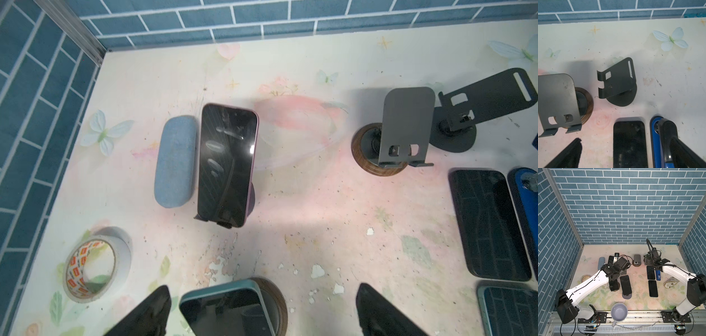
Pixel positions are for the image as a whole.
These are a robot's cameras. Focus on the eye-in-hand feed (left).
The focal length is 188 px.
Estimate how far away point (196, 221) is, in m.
0.323
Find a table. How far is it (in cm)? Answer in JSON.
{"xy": [321, 203], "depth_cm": 31.1}
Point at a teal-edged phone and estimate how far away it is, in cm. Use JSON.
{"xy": [230, 311], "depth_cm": 16.5}
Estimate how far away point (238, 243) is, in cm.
30.6
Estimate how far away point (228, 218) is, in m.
0.259
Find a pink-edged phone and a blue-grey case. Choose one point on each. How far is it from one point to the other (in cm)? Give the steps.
Pink-edged phone: pixel (227, 165), depth ≈ 24.1 cm
Blue-grey case: pixel (176, 160), depth ≈ 32.5 cm
Gap in the image plane ≈ 10.5 cm
Depth gap = 32.5 - 24.1 = 8.4 cm
Distance = √(gap in the image plane² + depth gap²) = √(10.5² + 8.4²) = 13.4 cm
